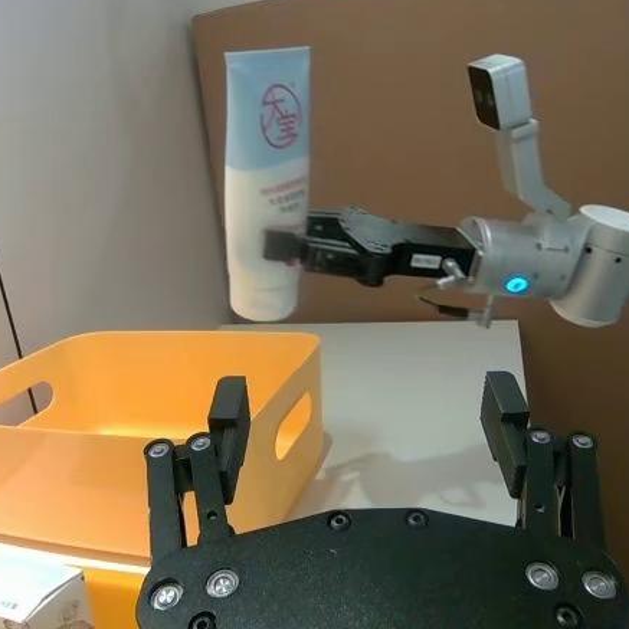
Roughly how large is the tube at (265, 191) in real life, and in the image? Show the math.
Real size ≈ 17.9 cm
Opposite edges: (264, 320), (268, 51)
Size in the image = √((268 - 264)² + (320 - 51)²) = 269 px
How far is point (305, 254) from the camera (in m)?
0.370
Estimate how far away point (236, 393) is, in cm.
17.7
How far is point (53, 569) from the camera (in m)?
0.280
